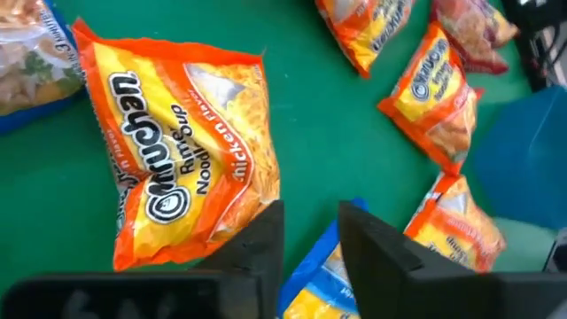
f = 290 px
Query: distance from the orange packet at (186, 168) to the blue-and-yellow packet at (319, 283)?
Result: It comes to 4.9 in.
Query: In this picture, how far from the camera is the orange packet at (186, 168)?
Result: 6.2 in or so.
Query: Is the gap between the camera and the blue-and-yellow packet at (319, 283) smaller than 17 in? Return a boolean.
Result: True
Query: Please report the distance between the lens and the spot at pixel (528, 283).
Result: It's 1.4 in away.
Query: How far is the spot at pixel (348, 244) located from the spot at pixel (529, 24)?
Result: Estimated: 23.6 in.
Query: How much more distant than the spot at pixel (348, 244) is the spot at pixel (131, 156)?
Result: The spot at pixel (131, 156) is farther by 2.2 in.
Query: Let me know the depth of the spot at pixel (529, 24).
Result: 18.6 in or so.
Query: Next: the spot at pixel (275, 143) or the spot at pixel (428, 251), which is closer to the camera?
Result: Looks like the spot at pixel (428, 251).
